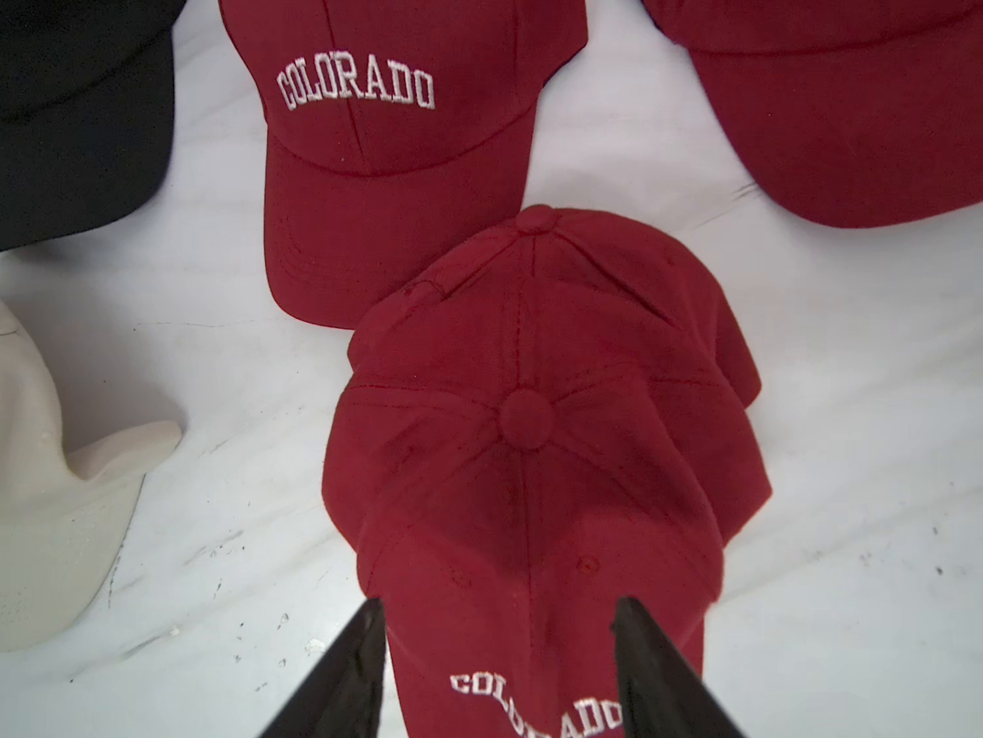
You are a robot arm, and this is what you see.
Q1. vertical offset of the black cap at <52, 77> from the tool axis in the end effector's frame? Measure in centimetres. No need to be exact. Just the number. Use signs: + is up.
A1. 12

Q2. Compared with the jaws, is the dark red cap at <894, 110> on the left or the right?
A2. right

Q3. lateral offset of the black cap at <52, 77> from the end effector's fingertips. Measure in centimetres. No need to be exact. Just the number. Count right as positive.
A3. -27

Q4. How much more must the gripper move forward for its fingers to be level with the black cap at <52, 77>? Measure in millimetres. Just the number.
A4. 246

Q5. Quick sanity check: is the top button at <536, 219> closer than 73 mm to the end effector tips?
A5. no

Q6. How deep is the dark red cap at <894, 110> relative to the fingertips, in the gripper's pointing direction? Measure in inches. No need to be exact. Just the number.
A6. 7

